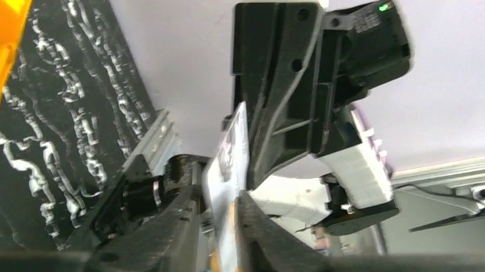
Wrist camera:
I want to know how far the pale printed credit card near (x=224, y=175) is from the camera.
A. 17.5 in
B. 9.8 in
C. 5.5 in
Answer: C. 5.5 in
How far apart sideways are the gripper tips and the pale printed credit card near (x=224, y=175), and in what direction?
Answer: Right by 0.2 in.
